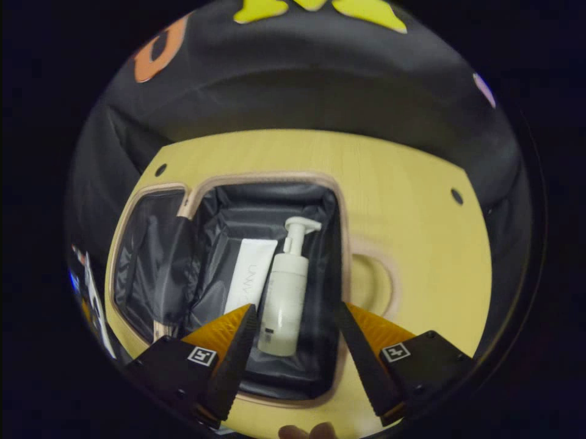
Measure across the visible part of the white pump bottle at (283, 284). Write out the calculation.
Physical size: about 4.4 cm
Edge pixels: (267, 282), (305, 289)
Apparent size = sqrt((305 - 267)^2 + (289 - 282)^2) = 39 px
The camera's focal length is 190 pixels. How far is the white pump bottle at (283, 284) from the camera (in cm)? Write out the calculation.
Distance = focal length * physical size / apparent size = 190 * 4.4 / 39 = 21.4 cm
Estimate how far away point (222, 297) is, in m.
0.224
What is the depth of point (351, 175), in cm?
38.5
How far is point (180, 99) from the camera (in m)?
0.257
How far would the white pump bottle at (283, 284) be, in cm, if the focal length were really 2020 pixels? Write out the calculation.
Distance = focal length * physical size / apparent size = 2020 * 4.4 / 39 = 227.9 cm
